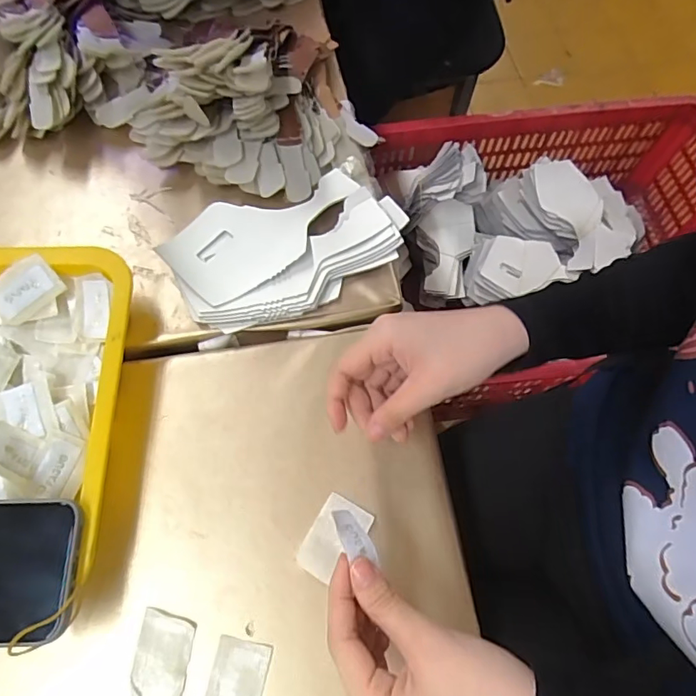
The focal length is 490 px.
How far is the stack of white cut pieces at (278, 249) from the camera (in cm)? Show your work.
Edge pixels: (176, 283), (408, 217)
Real size ≈ 20.9 cm
Size in pixels = √((408 − 176)² + (283 − 217)²) = 241 px
Depth = focal length × real size ÷ size in pixels = 490 × 20.9 ÷ 241 = 42.5 cm
